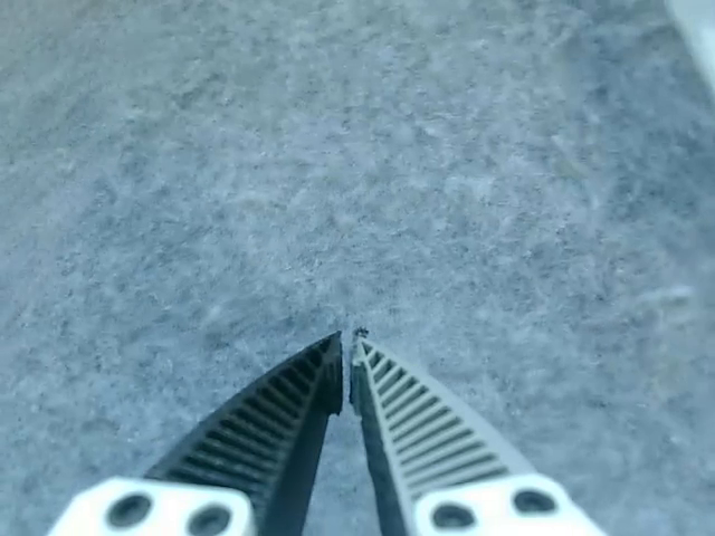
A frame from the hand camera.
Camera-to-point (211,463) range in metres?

0.086 m

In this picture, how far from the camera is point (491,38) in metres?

0.167 m

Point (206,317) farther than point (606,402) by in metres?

0.035 m

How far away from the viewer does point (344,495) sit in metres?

0.151 m

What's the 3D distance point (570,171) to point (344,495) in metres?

0.118 m

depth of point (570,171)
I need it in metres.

0.152 m

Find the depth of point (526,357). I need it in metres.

0.145 m

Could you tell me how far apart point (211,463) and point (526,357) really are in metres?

0.095 m

